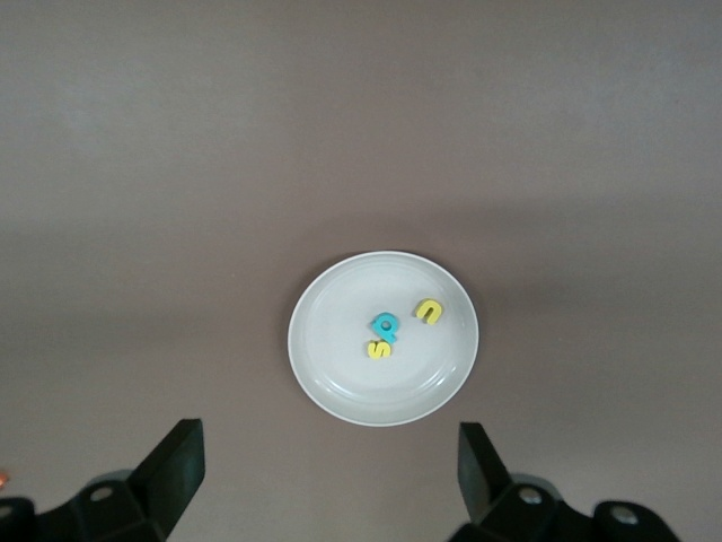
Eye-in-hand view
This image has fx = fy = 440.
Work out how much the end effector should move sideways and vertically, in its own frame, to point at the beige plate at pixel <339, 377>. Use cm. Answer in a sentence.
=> It's 1.4 centimetres to the left and 9.3 centimetres down.
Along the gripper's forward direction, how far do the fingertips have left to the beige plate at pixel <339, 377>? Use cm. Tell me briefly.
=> 31.2 centimetres more.
